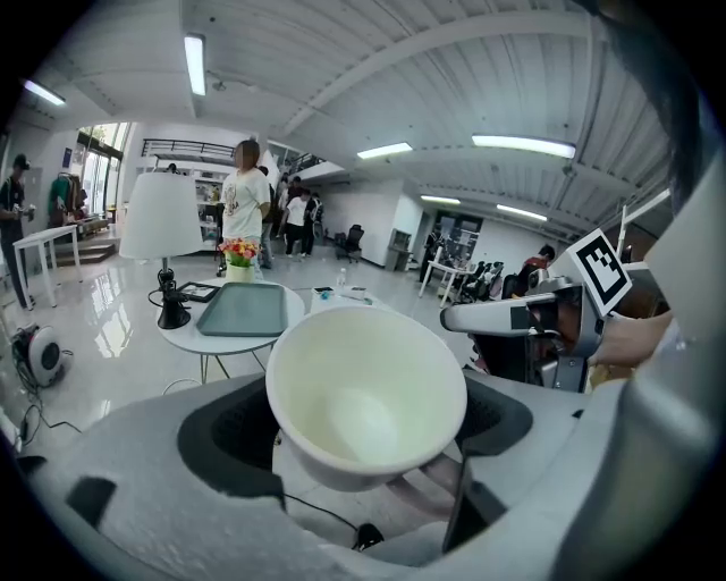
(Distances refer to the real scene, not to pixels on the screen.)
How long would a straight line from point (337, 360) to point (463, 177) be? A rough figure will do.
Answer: 15 ft.
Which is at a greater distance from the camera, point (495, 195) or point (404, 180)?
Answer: Point (404, 180).
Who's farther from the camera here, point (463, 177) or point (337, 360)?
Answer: Point (463, 177).
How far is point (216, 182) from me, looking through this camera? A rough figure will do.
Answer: 7 ft.
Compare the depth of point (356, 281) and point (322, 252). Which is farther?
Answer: Point (322, 252).
